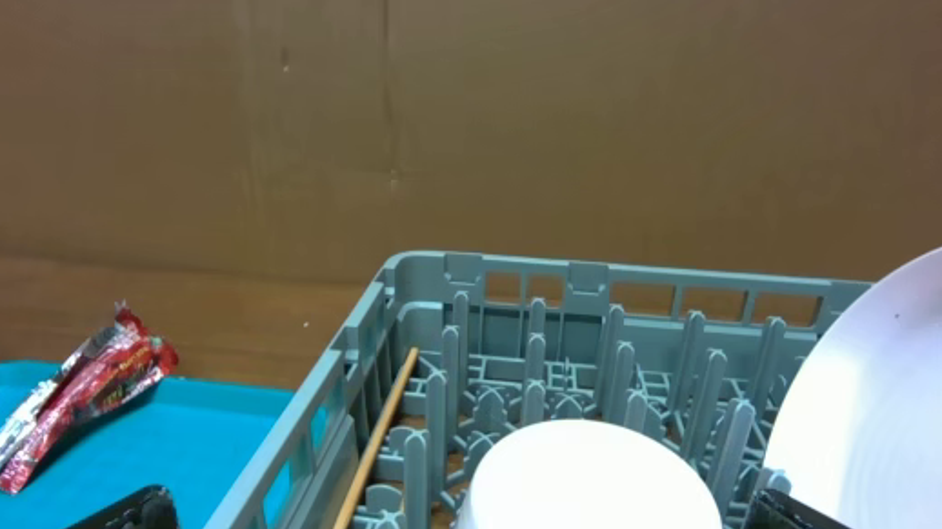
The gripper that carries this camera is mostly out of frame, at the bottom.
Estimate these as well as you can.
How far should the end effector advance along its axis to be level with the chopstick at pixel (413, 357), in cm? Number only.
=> 32.3
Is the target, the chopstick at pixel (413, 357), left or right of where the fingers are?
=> left
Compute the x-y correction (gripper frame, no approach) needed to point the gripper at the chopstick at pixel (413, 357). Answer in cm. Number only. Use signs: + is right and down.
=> (-3.7, 15.5)
